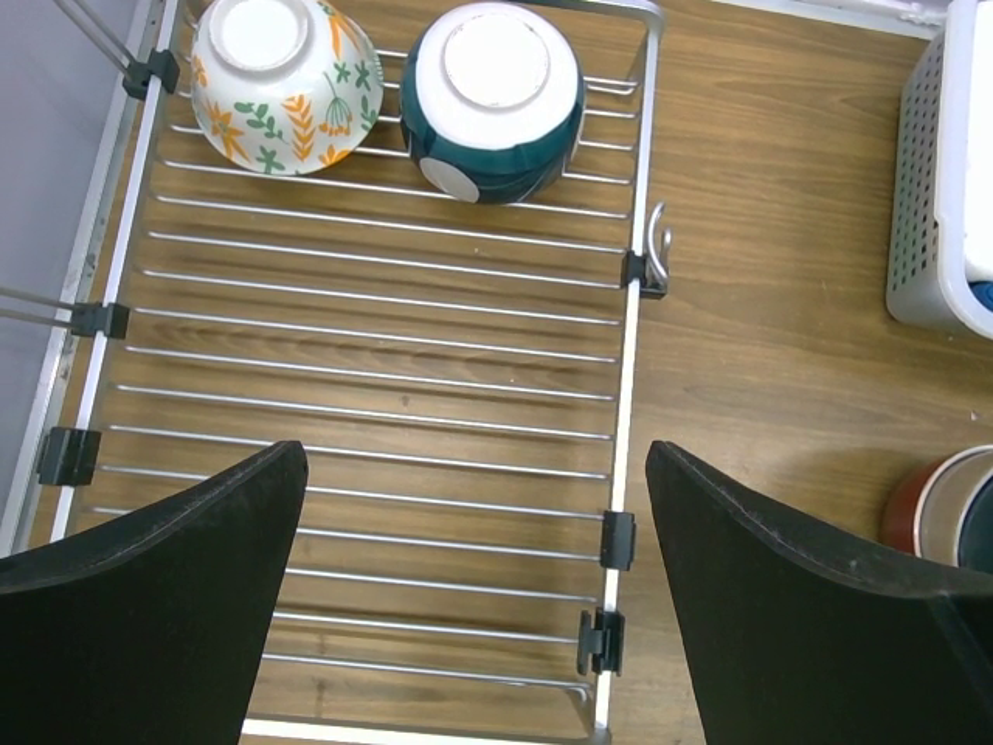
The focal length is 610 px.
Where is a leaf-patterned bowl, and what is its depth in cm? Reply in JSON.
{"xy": [284, 81], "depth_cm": 33.8}
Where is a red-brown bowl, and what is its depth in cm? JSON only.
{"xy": [925, 498], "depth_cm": 35.5}
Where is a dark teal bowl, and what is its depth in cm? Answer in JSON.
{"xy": [494, 100], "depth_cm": 32.7}
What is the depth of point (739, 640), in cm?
9.4
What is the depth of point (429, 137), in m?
0.344
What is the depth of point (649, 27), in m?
0.372
